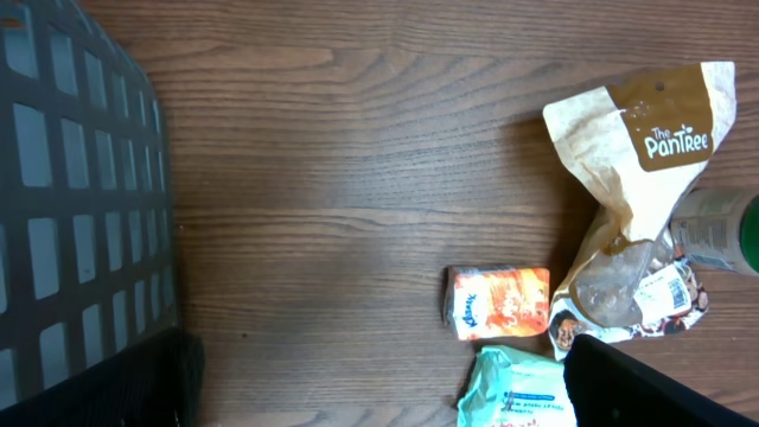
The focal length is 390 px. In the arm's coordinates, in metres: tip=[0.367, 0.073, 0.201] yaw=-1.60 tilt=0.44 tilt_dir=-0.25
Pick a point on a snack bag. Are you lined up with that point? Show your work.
Snack bag: at (496, 295)
Where the gripper would land: (351, 250)
Gap right in the picture ≈ 0.109 m
Gap up in the picture ≈ -0.031 m
Picture right, in the arm's axes = (cos(yaw), sin(yaw)) = (cos(-1.60), sin(-1.60)) = (-0.029, -1.000)
Picture up, in the arm's axes = (-sin(yaw), cos(yaw)) = (1.000, -0.029)
Move = gap right × picture right + gap up × picture up = 0.109 × (-0.029, -1.000) + (-0.031) × (1.000, -0.029) = (-0.034, -0.108) m
New position = tip + move = (0.367, 0.073) + (-0.034, -0.108) = (0.333, -0.035) m
Length of the move = √((-0.034)² + (-0.108)²) = 0.113 m
Lined up (within 0.02 m)? 0.113 ≥ 0.02, so no
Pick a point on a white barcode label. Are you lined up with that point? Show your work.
White barcode label: at (662, 297)
Where the gripper would land: (351, 250)
Gap right in the picture ≈ 0.246 m
Gap up in the picture ≈ -0.034 m
Picture right, in the arm's axes = (cos(yaw), sin(yaw)) = (cos(-1.60), sin(-1.60)) = (-0.029, -1.000)
Picture up, in the arm's axes = (-sin(yaw), cos(yaw)) = (1.000, -0.029)
Move = gap right × picture right + gap up × picture up = 0.246 × (-0.029, -1.000) + (-0.034) × (1.000, -0.029) = (-0.041, -0.245) m
New position = tip + move = (0.367, 0.073) + (-0.041, -0.245) = (0.326, -0.172) m
Length of the move = √((-0.041)² + (-0.245)²) = 0.248 m
Lined up (within 0.02 m)? 0.248 ≥ 0.02, so no
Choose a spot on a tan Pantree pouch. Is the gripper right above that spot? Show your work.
Tan Pantree pouch: at (638, 131)
Where the gripper would land: (351, 250)
Gap right in the picture ≈ 0.183 m
Gap up in the picture ≈ 0.086 m
Picture right, in the arm's axes = (cos(yaw), sin(yaw)) = (cos(-1.60), sin(-1.60)) = (-0.029, -1.000)
Picture up, in the arm's axes = (-sin(yaw), cos(yaw)) = (1.000, -0.029)
Move = gap right × picture right + gap up × picture up = 0.183 × (-0.029, -1.000) + 0.086 × (1.000, -0.029) = (0.081, -0.185) m
New position = tip + move = (0.367, 0.073) + (0.081, -0.185) = (0.448, -0.112) m
Length of the move = √(0.081² + (-0.185)²) = 0.202 m
Lined up (within 0.02 m)? 0.202 ≥ 0.02, so no
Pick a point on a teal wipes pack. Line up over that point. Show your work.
Teal wipes pack: at (515, 397)
Where the gripper would land: (351, 250)
Gap right in the picture ≈ 0.126 m
Gap up in the picture ≈ -0.110 m
Picture right, in the arm's axes = (cos(yaw), sin(yaw)) = (cos(-1.60), sin(-1.60)) = (-0.029, -1.000)
Picture up, in the arm's axes = (-sin(yaw), cos(yaw)) = (1.000, -0.029)
Move = gap right × picture right + gap up × picture up = 0.126 × (-0.029, -1.000) + (-0.110) × (1.000, -0.029) = (-0.114, -0.123) m
New position = tip + move = (0.367, 0.073) + (-0.114, -0.123) = (0.253, -0.050) m
Length of the move = √((-0.114)² + (-0.123)²) = 0.168 m
Lined up to begin with (within 0.02 m)? 0.168 ≥ 0.02, so no
